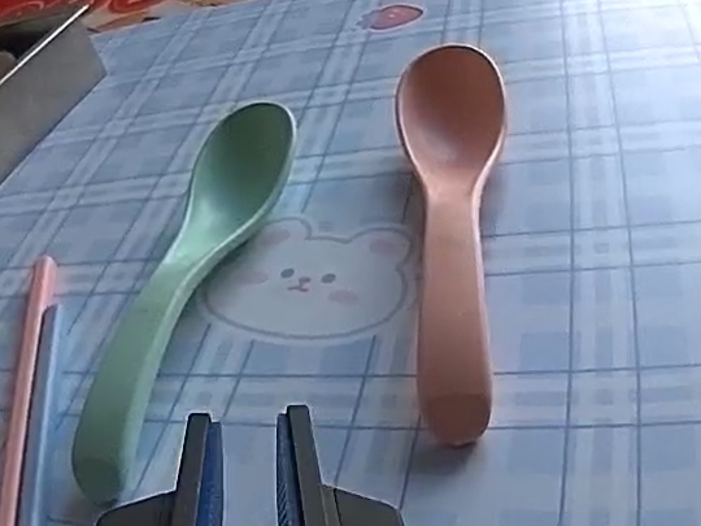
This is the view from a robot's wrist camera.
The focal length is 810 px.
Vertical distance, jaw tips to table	44 millimetres
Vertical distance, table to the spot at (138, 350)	18 millimetres
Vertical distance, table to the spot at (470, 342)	16 millimetres
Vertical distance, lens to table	147 millimetres
